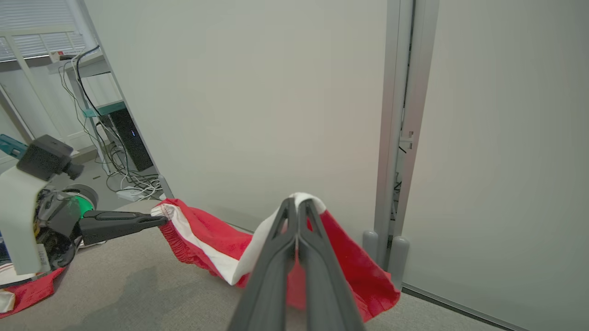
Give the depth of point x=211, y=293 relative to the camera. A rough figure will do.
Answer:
around 34cm
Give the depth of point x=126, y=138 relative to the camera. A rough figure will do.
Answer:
around 135cm
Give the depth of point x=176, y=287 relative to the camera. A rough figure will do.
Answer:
around 35cm
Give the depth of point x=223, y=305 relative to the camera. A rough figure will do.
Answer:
around 32cm
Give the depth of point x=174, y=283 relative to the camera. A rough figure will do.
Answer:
around 36cm
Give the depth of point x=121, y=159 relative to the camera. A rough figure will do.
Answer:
around 144cm
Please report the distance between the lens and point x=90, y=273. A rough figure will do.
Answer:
around 39cm
